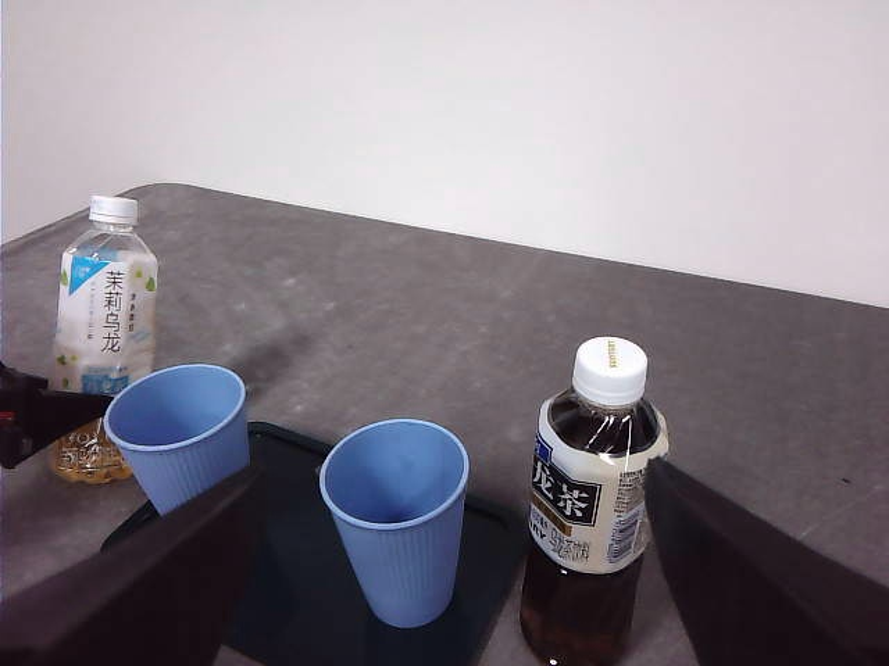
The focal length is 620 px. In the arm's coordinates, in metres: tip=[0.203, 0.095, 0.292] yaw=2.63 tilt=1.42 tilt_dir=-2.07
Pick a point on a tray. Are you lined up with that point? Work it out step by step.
Tray: pixel (303, 613)
Going straight down, the gripper lands: below the image
Error right in the image ≈ -0.111 m
Error up in the image ≈ 0.160 m
Image right, in the arm's axes = (cos(yaw), sin(yaw)) = (cos(2.63), sin(2.63)) = (-0.872, 0.490)
Image up, in the arm's axes = (-sin(yaw), cos(yaw)) = (-0.490, -0.872)
Move = error right × image right + error up × image up = -0.111 × (-0.872, 0.490) + 0.160 × (-0.490, -0.872) = (0.018, -0.194) m
Goal = tip + move = (0.203, 0.095) + (0.018, -0.194) = (0.221, -0.099) m
Distance to move = √(0.018² + (-0.194)²) = 0.195 m
Lined up (within 0.02 m)? 0.195 ≥ 0.02, so no
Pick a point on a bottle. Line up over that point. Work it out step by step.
Bottle: pixel (600, 430)
Going straight down, the gripper lands: below the image
Error right in the image ≈ 0.058 m
Error up in the image ≈ 0.124 m
Image right, in the arm's axes = (cos(yaw), sin(yaw)) = (cos(2.63), sin(2.63)) = (-0.872, 0.490)
Image up, in the arm's axes = (-sin(yaw), cos(yaw)) = (-0.490, -0.872)
Move = error right × image right + error up × image up = 0.058 × (-0.872, 0.490) + 0.124 × (-0.490, -0.872) = (-0.111, -0.080) m
Goal = tip + move = (0.203, 0.095) + (-0.111, -0.080) = (0.092, 0.015) m
Distance to move = √((-0.111)² + (-0.080)²) = 0.137 m
Lined up before moving (within 0.02 m)? 0.137 ≥ 0.02, so no
